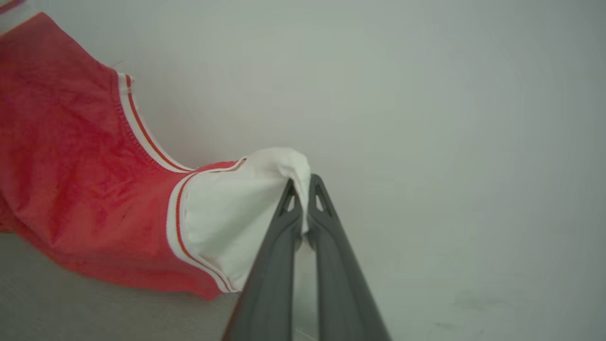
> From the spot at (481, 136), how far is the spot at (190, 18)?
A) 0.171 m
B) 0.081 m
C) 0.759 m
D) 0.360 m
D
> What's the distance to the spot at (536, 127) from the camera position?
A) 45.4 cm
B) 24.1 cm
B
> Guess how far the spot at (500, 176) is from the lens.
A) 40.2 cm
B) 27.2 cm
B
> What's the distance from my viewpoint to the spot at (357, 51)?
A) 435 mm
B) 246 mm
B
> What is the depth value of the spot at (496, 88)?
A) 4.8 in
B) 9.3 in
B
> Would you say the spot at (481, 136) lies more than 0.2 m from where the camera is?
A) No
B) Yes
B
